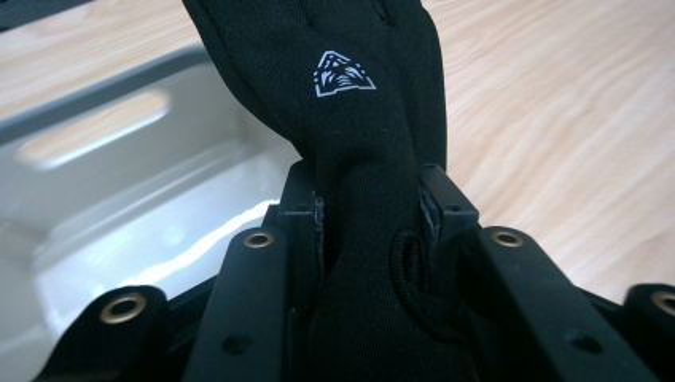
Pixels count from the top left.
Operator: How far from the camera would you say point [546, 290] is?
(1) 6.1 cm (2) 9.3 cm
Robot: (1)
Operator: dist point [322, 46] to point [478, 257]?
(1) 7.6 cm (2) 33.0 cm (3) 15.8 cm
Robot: (1)
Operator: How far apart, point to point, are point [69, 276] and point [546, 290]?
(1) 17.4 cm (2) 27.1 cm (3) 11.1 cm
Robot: (2)
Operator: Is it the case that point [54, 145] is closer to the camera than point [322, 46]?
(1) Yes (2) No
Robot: (2)
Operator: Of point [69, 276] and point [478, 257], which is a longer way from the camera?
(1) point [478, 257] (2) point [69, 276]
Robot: (2)
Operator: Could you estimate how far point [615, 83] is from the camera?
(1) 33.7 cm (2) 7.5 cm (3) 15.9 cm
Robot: (1)
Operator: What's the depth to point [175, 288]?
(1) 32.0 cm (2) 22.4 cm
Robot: (2)
